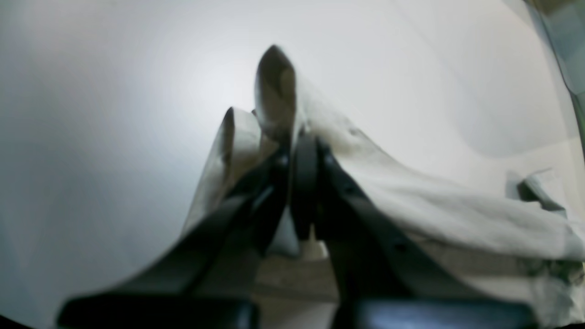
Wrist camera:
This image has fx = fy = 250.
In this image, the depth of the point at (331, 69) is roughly 273 mm.
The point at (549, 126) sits 484 mm from the camera.
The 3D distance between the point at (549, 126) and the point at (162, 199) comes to 678 mm.
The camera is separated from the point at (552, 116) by 505 mm.
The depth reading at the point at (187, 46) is 212 mm.
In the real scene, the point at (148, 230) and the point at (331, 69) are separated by 230 mm, point to point.
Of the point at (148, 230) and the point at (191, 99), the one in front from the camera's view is the point at (148, 230).
